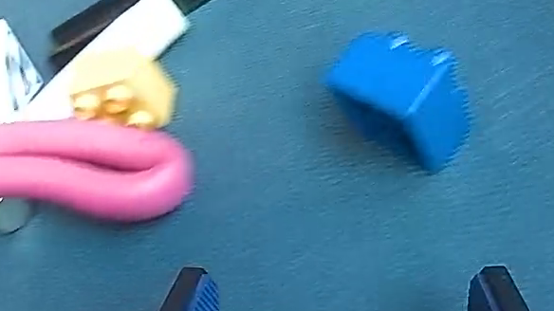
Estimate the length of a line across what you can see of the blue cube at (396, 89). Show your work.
Actual size: about 4.3 cm
Opposite edges: (338, 58), (469, 128)
Apparent size = sqrt((469 - 338)^2 + (128 - 58)^2) = 149 px
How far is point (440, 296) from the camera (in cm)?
14.5
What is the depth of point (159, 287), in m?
0.172
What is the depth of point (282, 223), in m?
0.174
